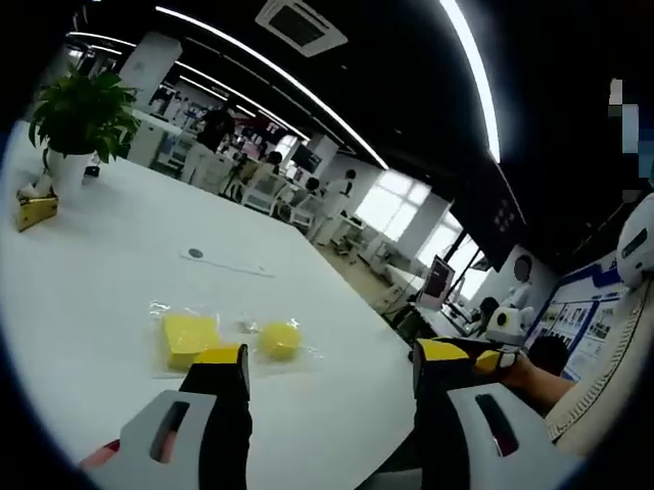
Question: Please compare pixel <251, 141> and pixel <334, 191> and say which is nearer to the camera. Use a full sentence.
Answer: The nearer to the camera, of pixel <251, 141> and pixel <334, 191>, is pixel <251, 141>.

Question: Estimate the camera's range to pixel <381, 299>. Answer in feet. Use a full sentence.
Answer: The depth of pixel <381, 299> is 12.3 ft.

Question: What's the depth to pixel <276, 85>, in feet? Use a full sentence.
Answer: The depth at pixel <276, 85> is 14.0 ft.

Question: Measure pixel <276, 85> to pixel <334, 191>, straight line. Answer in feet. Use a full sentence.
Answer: The vector from pixel <276, 85> to pixel <334, 191> has a length of 11.4 ft.

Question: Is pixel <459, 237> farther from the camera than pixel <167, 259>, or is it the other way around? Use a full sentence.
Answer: Between pixel <459, 237> and pixel <167, 259>, the one lying at greater depth is pixel <459, 237>.

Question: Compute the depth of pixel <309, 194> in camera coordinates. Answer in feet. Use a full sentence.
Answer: Looking through the camera, pixel <309, 194> is about 10.6 ft away.

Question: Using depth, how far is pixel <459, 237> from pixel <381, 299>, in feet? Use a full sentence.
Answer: The segment joining pixel <459, 237> and pixel <381, 299> has a length of 9.8 ft.

